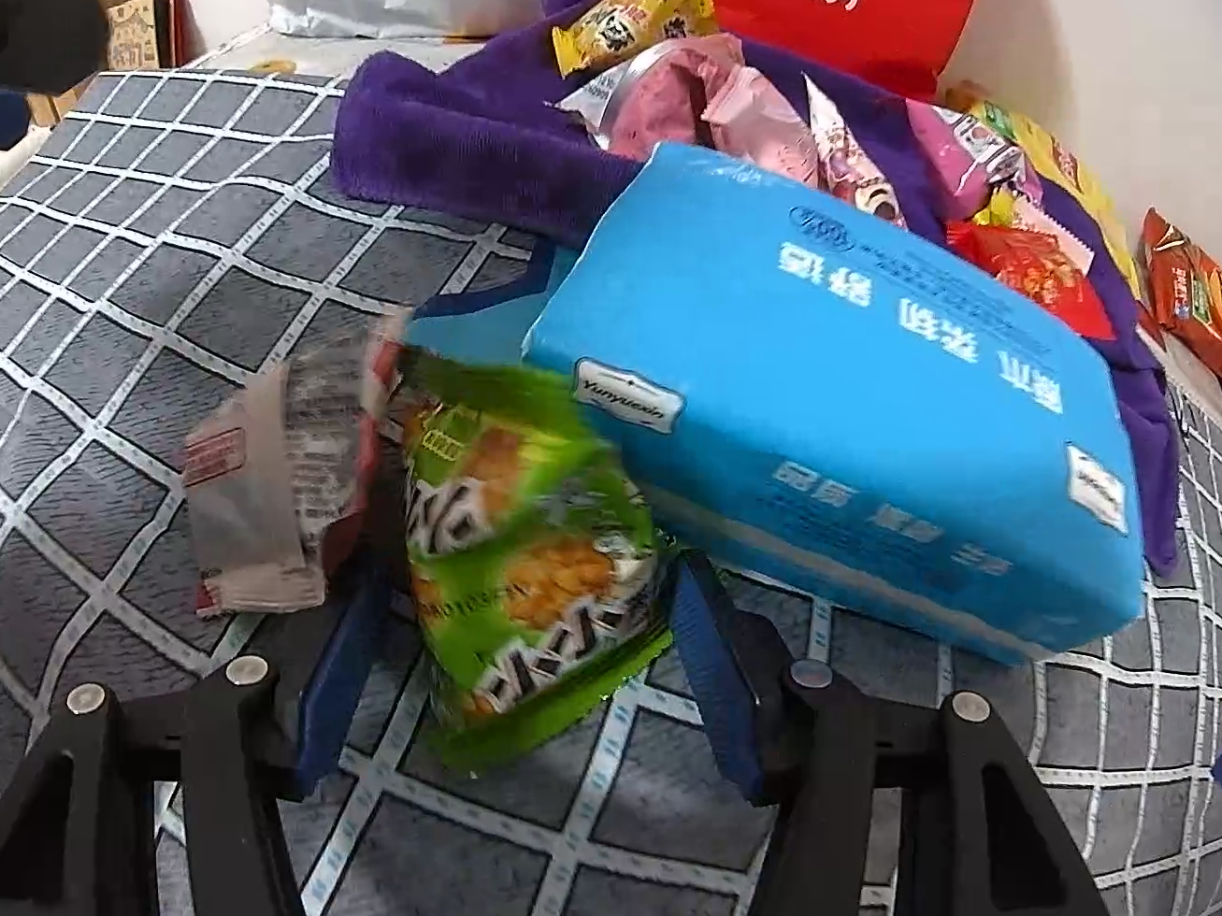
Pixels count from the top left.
Query: What is the distance between the camera and the blue tissue pack at (826, 403)?
Result: around 9.1 centimeters
Query: What's the grasp width for the green snack packet at (529, 529)?
Result: around 4.4 centimeters
